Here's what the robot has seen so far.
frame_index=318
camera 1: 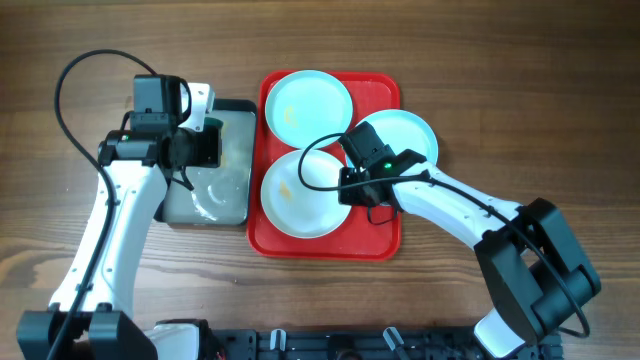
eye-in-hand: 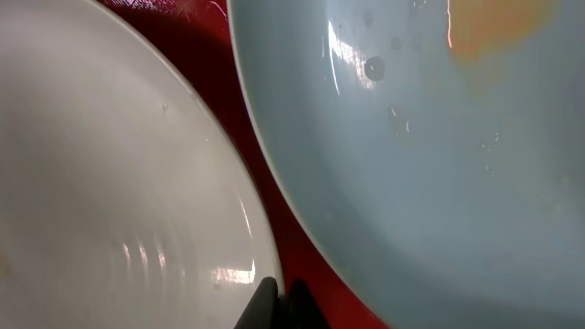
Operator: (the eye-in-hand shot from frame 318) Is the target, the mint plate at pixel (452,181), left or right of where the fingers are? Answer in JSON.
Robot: {"result": "right"}
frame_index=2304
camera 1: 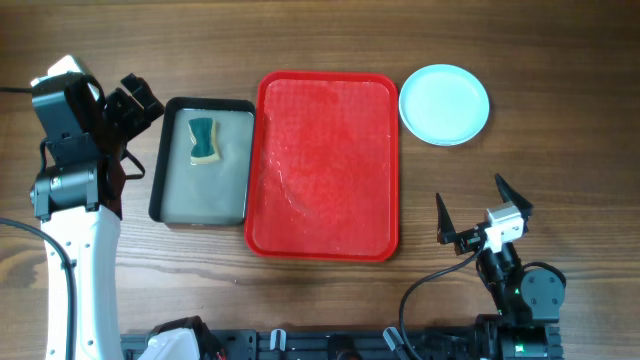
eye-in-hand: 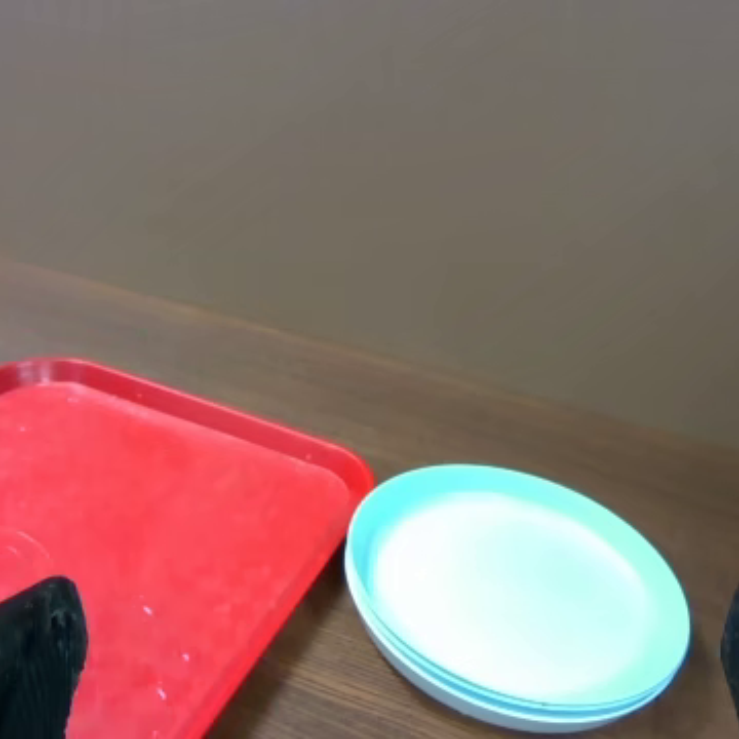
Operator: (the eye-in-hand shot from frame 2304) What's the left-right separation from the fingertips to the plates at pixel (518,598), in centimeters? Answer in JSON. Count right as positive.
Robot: {"right_cm": 6.0}
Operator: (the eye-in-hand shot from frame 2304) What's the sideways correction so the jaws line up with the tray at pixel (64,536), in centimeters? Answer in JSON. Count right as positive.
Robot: {"right_cm": -18.1}
